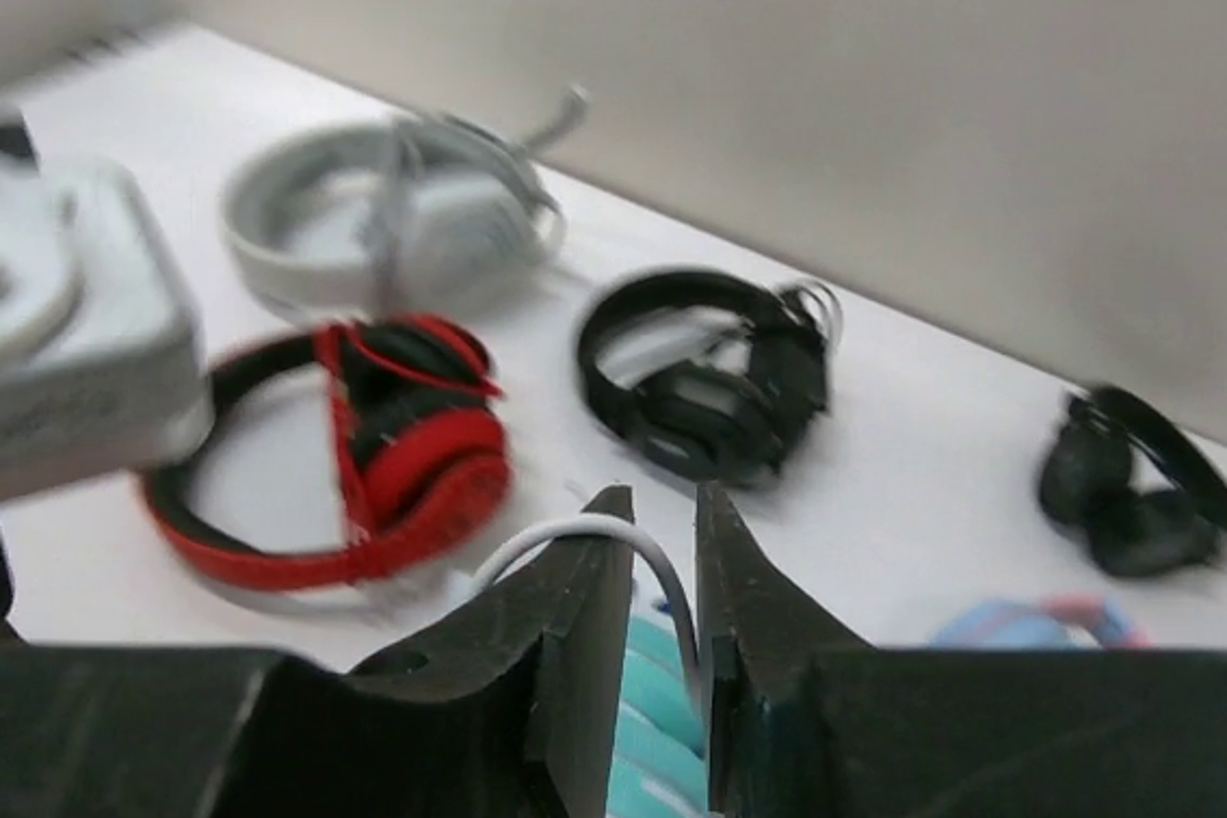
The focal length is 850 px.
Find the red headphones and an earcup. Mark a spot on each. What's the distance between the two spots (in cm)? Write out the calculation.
Red headphones: pixel (418, 431), depth ≈ 41.2 cm
Earcup: pixel (1143, 535), depth ≈ 53.9 cm
Offset in the image plane ≈ 42.7 cm
Depth offset = 53.9 − 41.2 = 12.7 cm
Total distance = √(offset in the image plane² + depth offset²) = √(42.7² + 12.7²) = 44.5 cm
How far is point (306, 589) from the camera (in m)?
0.41
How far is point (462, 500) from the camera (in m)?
0.42
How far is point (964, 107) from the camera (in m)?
0.60
